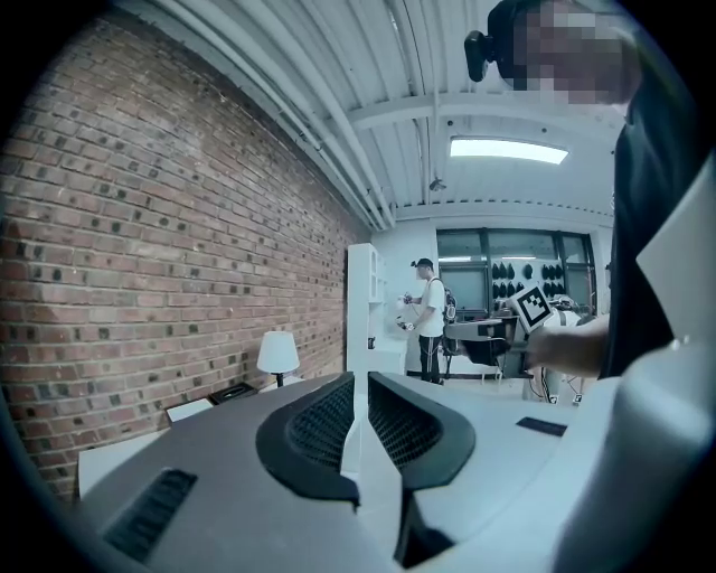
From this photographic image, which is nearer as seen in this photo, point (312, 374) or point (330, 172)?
point (312, 374)

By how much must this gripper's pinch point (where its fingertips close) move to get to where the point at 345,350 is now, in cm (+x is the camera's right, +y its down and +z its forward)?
(-15.9, 70.1, 184.8)

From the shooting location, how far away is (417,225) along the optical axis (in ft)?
9.609

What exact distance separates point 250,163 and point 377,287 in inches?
70.47

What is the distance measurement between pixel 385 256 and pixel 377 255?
2.862ft

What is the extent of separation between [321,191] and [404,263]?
1.870 m

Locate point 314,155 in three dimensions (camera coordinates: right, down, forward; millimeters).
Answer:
(-403, -1256, 1333)

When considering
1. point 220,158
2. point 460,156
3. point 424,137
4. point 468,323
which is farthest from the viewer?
point 424,137

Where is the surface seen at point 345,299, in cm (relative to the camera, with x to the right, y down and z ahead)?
(-15.1, 13.7, 202.5)

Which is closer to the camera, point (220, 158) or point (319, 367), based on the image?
point (220, 158)

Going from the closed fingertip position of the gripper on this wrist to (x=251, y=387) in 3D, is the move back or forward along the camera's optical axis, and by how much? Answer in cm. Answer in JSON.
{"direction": "forward", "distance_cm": 58.6}

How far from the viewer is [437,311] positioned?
5.361 ft

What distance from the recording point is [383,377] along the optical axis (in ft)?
0.320

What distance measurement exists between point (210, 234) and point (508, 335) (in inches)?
42.13

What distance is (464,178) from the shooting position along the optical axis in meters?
1.993

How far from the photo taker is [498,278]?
2611 millimetres

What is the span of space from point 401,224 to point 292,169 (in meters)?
2.320

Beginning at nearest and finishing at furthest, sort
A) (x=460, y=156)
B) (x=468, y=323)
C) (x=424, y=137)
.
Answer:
(x=468, y=323)
(x=460, y=156)
(x=424, y=137)

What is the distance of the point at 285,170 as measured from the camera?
1066 mm

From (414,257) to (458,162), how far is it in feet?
5.314

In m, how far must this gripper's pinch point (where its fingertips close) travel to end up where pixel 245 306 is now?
0.938

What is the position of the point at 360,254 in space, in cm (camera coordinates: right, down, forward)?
(3.5, -38.6, 192.8)

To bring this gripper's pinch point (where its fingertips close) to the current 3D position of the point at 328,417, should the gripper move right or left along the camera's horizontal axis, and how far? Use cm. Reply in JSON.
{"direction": "left", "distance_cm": 2.5}

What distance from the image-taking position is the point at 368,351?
1782mm

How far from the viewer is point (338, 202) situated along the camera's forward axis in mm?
1895

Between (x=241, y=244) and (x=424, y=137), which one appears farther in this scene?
(x=424, y=137)

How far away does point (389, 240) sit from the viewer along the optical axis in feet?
9.956
